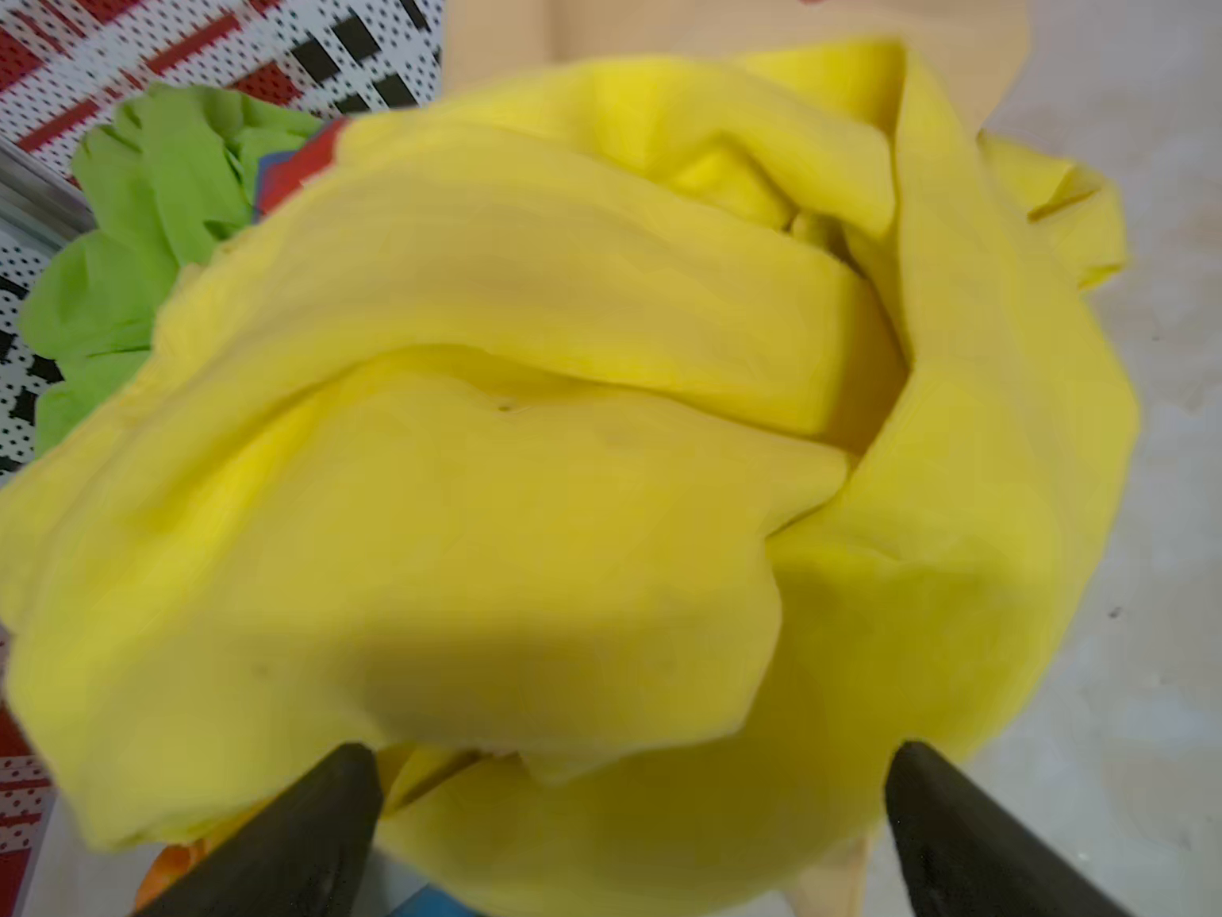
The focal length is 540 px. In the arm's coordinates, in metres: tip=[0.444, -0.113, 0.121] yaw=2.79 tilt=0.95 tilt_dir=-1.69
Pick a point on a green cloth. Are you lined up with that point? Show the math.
Green cloth: pixel (167, 170)
Spot straight below the gripper: (720, 764)
Error right in the image ~ -0.231 m
Error up in the image ~ 0.243 m
Image right, in the arm's axes = (cos(yaw), sin(yaw)) = (cos(2.79), sin(2.79)) = (-0.939, 0.344)
Image up, in the arm's axes = (-sin(yaw), cos(yaw)) = (-0.344, -0.939)
Move = error right * image right + error up * image up = -0.231 * (-0.939, 0.344) + 0.243 * (-0.344, -0.939) = (0.133, -0.308) m
New position = tip + move = (0.444, -0.113) + (0.133, -0.308) = (0.577, -0.421) m
Distance to move = sqrt(0.133**2 + (-0.308)**2) = 0.335 m
Lined up (within 0.02 m)? 0.335 >= 0.02, so no
